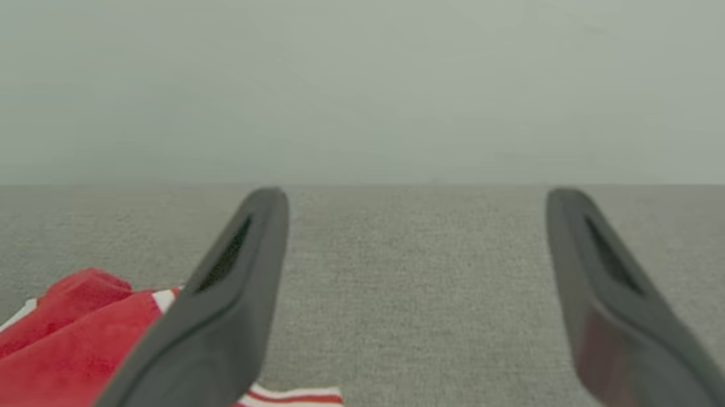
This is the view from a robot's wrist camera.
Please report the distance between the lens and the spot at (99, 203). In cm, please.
45.3
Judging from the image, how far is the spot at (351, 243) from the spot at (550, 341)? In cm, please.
13.5
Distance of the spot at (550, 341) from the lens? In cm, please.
29.8
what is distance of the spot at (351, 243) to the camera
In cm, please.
38.5
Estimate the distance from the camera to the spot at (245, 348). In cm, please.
8.8
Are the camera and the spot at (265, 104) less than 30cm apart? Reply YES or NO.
NO
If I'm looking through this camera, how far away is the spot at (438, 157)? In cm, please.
64.6
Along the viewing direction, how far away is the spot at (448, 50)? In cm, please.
59.5
